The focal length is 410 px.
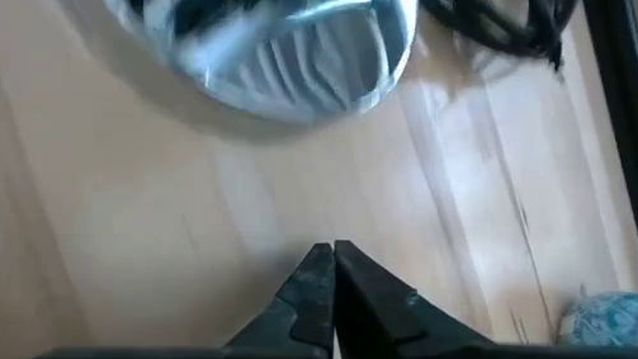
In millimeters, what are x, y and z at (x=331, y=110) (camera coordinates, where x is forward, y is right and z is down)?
(112, 3, -18)

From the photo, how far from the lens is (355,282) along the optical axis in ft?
0.266

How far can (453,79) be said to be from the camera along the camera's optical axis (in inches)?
6.23

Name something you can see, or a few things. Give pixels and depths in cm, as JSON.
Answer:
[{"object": "silvery socket", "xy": [272, 46], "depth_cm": 10.3}]

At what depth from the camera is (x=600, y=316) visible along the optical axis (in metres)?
0.178

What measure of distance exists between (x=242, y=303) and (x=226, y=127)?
0.143 ft

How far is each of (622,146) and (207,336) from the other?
266 mm

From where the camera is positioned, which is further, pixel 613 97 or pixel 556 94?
pixel 613 97

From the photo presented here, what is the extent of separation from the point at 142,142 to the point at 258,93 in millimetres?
30

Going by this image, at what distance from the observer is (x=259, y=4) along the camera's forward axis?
3.86 inches

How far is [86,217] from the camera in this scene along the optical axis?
8.1cm

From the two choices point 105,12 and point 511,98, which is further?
point 511,98

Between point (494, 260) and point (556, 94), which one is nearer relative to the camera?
point (494, 260)

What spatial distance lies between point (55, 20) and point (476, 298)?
151 mm

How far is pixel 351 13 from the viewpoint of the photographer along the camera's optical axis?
11.1cm

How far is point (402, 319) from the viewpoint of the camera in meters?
0.066

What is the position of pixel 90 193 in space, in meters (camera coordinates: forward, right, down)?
(0.082, -0.047, 0.003)

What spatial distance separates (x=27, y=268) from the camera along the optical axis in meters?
0.074
